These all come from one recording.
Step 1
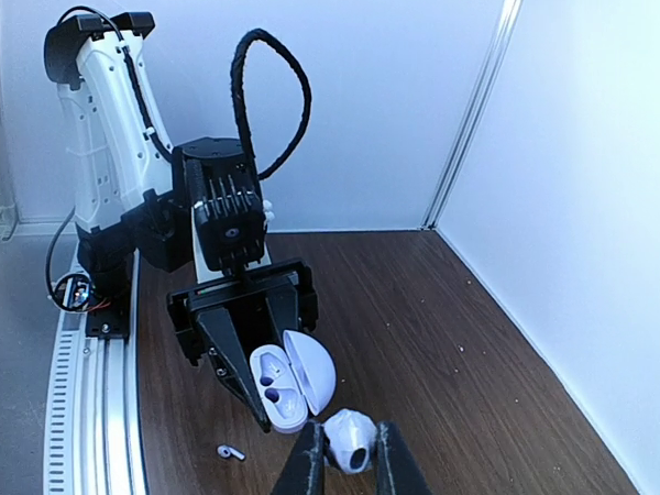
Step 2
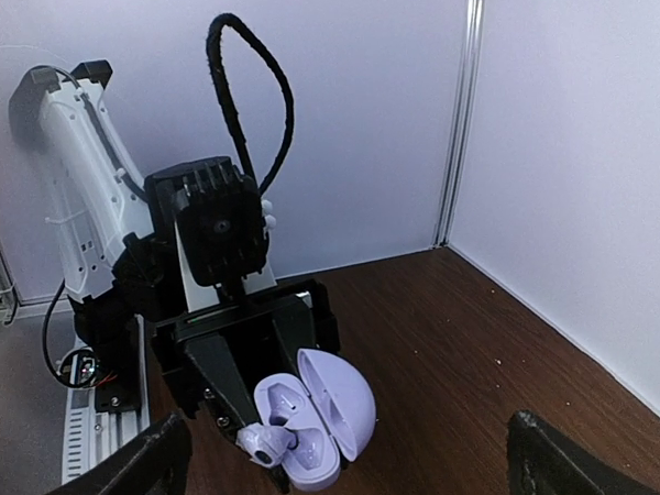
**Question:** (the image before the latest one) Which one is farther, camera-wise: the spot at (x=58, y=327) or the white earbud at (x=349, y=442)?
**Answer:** the spot at (x=58, y=327)

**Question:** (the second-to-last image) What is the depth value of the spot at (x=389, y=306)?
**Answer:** 0.677 m

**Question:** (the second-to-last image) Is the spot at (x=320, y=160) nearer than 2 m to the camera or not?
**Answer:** yes

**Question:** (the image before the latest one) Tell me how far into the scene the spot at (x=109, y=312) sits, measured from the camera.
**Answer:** 0.492 m

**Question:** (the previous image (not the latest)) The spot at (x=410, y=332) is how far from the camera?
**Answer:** 0.633 m

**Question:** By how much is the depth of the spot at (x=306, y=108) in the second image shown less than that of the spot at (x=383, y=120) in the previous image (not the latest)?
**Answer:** 0.106 m

